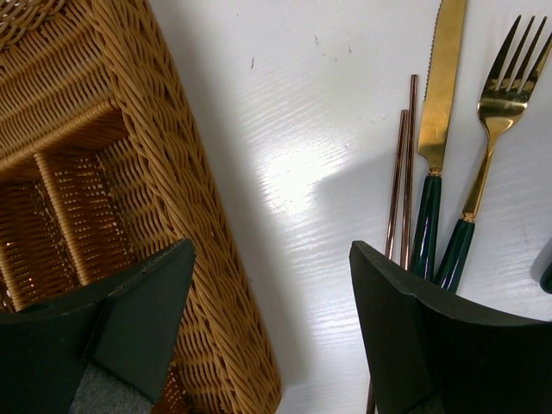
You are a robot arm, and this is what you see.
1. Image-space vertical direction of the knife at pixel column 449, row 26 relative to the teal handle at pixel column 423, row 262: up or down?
up
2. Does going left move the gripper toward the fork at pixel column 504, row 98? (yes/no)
No.
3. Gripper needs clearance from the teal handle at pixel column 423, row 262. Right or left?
left
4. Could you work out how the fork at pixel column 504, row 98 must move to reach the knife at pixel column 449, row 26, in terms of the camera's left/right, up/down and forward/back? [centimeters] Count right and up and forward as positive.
-2.9, 4.2, 0.3
